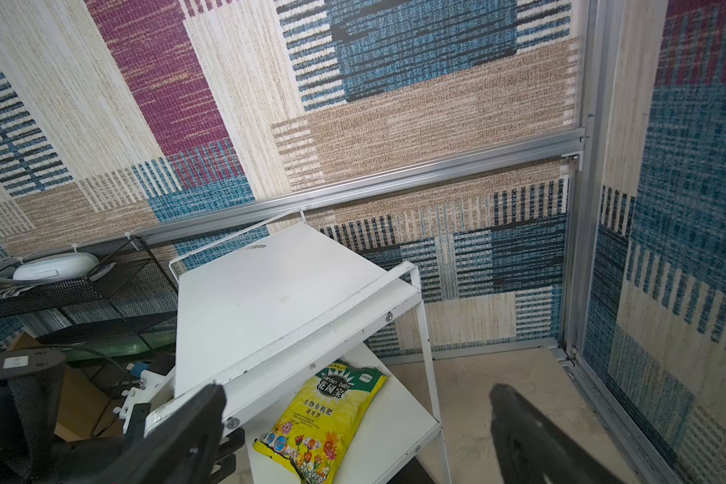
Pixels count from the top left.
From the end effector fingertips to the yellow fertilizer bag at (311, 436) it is 287mm.
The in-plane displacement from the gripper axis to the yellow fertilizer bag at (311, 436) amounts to 57mm to the left and 246mm down.
